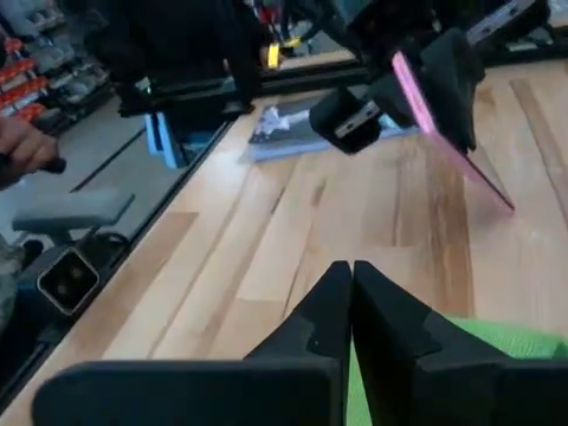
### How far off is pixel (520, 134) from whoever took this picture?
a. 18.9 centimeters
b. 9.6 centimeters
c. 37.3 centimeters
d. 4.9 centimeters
c

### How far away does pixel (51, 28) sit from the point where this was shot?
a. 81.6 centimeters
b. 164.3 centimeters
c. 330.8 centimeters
c

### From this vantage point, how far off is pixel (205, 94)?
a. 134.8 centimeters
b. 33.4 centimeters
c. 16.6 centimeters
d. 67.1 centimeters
d

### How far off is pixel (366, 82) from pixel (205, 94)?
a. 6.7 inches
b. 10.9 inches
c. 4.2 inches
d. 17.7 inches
b

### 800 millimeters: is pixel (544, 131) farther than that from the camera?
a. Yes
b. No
b

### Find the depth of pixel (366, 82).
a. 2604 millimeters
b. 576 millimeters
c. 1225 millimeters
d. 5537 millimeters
b

